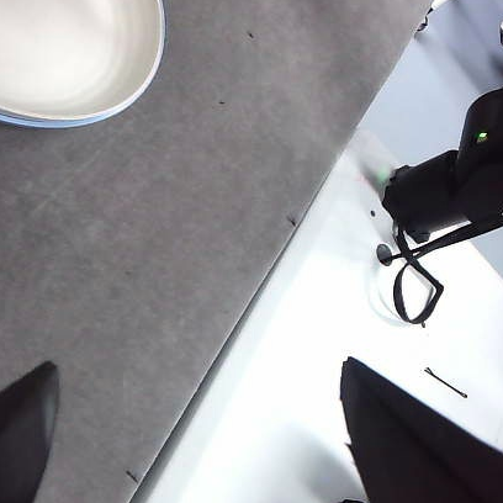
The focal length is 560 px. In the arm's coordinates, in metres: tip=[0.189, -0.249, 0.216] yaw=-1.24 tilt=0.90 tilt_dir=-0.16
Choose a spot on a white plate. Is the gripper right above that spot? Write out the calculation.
White plate: at (40, 36)
Going straight down, the gripper lands at: (4, 436)
Gap right in the picture ~ -0.013 m, ignoring height (the point only appears right of the landing spot because of the viewpoint)
Gap up in the picture ~ 0.235 m
Picture right, in the arm's axes = (cos(yaw), sin(yaw)) = (cos(-1.24), sin(-1.24)) = (0.325, -0.946)
Picture up, in the arm's axes = (-sin(yaw), cos(yaw)) = (0.946, 0.325)
Move = gap right * picture right + gap up * picture up = -0.013 * (0.325, -0.946) + 0.235 * (0.946, 0.325) = (0.218, 0.089) m
Target = tip + move = (0.189, -0.249) + (0.218, 0.089) = (0.407, -0.160) m
Distance to move = sqrt(0.218**2 + 0.089**2) = 0.235 m
Lined up (within 0.02 m)? 0.235 >= 0.02, so no
